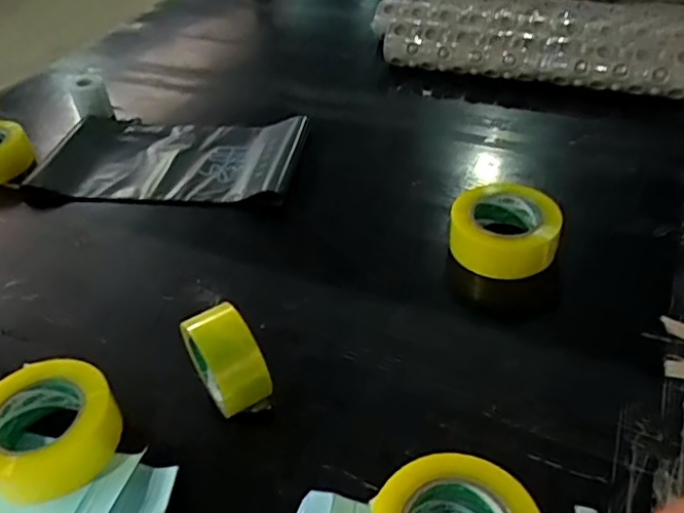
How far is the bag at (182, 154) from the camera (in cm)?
92.6
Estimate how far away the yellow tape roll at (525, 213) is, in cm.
76.9
